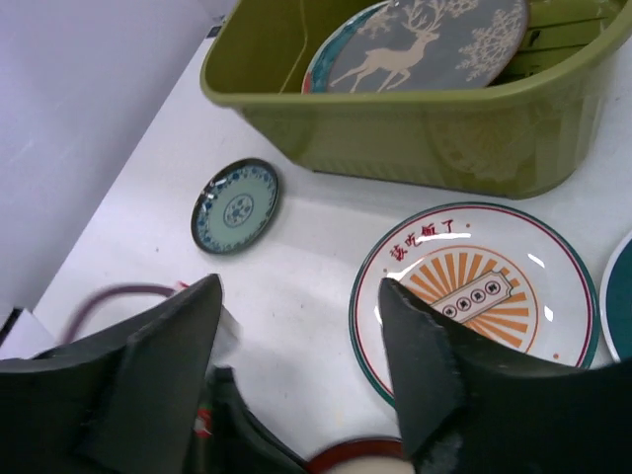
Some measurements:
**Is the spot at (375, 54) farther from the camera than the spot at (458, 360)? Write 1 for yes and 0 for no.**
1

**Are the camera and the spot at (97, 270) less than 30 centimeters apart? Write 1 for yes and 0 for no.**
0

**Based on this photo, what's the distance between the spot at (375, 201) and the spot at (375, 54)? Tell me briefly.**
Around 17.1 centimeters, point to point.

**Estimate depth: the spot at (565, 253). Tell me briefly.**
30.3 centimeters or so.

**In terms of distance from the camera, does the spot at (67, 246) exceed the spot at (375, 201)? Write 1 for yes and 0 for no.**
1

